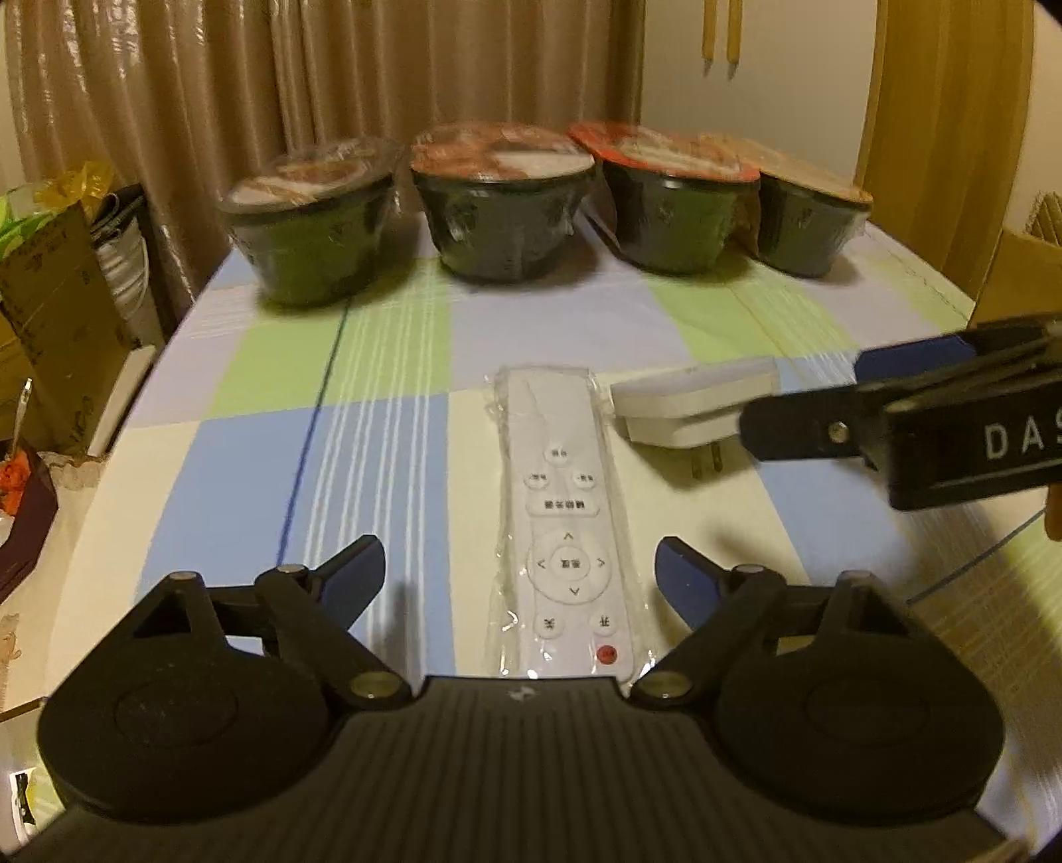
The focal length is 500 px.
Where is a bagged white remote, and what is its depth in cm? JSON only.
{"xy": [573, 619], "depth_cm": 15.8}
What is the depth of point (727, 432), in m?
0.189
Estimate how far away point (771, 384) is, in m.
0.192
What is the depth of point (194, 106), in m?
0.845
